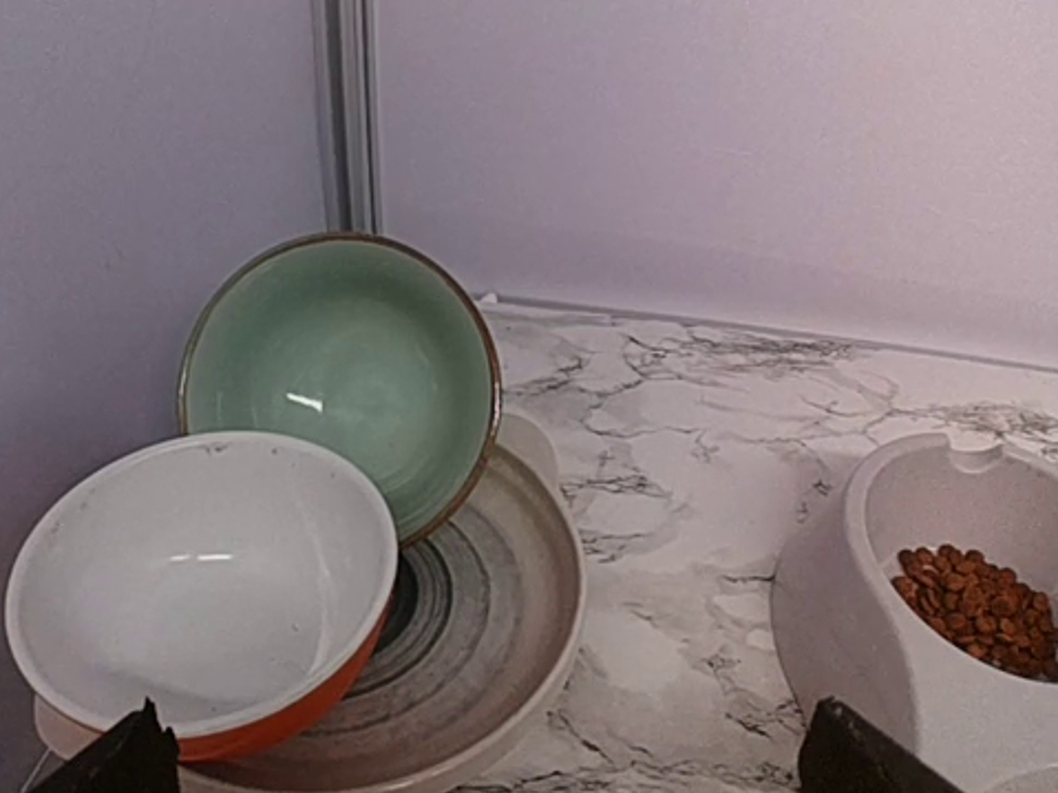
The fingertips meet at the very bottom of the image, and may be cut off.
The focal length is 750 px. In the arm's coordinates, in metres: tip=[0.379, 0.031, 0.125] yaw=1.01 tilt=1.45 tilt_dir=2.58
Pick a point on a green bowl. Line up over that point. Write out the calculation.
Green bowl: at (345, 345)
Spot straight below the gripper: below the image
Offset right in the image ≈ -0.054 m
Offset up in the image ≈ 0.200 m
Image right, in the arm's axes = (cos(yaw), sin(yaw)) = (cos(1.01), sin(1.01)) = (0.532, 0.847)
Image up, in the arm's axes = (-sin(yaw), cos(yaw)) = (-0.847, 0.532)
Move = offset right × image right + offset up × image up = -0.054 × (0.532, 0.847) + 0.200 × (-0.847, 0.532) = (-0.198, 0.061) m
Target = tip + move = (0.379, 0.031) + (-0.198, 0.061) = (0.181, 0.092) m
Distance to move = √((-0.198)² + 0.061²) = 0.207 m
Lined up already (within 0.02 m)? 0.207 ≥ 0.02, so no
